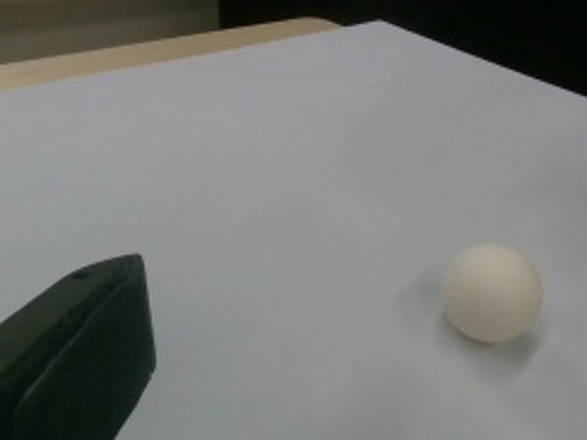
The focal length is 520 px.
Q: which one closer to camera, point (273, 299) or point (104, 390)?
A: point (104, 390)
Q: Depth check: is point (232, 357) in front of point (222, 90) from the camera's point of view?
A: yep
Q: How far from the camera would you say point (97, 323) is, in inches?
A: 2.9 in
Q: What's the z-distance of point (37, 328) from the camera, in inches?
A: 2.6 in
